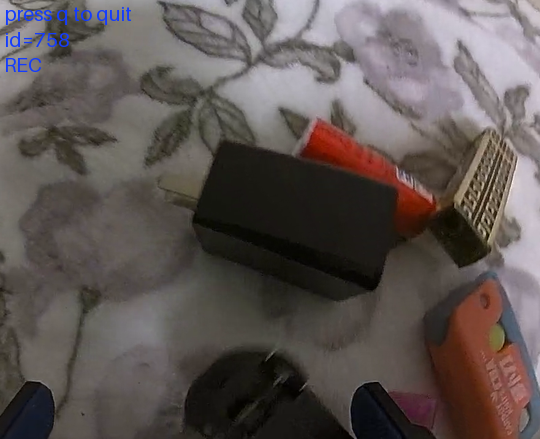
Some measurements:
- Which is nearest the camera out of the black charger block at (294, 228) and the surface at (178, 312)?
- Between the surface at (178, 312) and the black charger block at (294, 228), the nearer to the camera turns out to be the black charger block at (294, 228).
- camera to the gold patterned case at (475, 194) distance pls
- The gold patterned case at (475, 194) sits 0.116 m from the camera.
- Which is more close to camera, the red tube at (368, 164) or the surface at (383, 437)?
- Of the red tube at (368, 164) and the surface at (383, 437), the shallower in depth is the surface at (383, 437).
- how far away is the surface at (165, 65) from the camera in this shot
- The camera is separated from the surface at (165, 65) by 0.149 m.
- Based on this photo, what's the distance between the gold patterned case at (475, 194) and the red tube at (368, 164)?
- From the gold patterned case at (475, 194) to the red tube at (368, 164) it is 0.039 m.
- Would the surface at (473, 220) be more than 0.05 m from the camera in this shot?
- yes
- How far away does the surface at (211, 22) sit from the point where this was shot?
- From the look of it, the surface at (211, 22) is 0.160 m from the camera.
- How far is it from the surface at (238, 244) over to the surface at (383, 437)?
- Going straight from the surface at (238, 244) to the surface at (383, 437) covers 0.066 m.
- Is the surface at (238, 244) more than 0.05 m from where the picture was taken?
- yes
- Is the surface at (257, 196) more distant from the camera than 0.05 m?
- yes
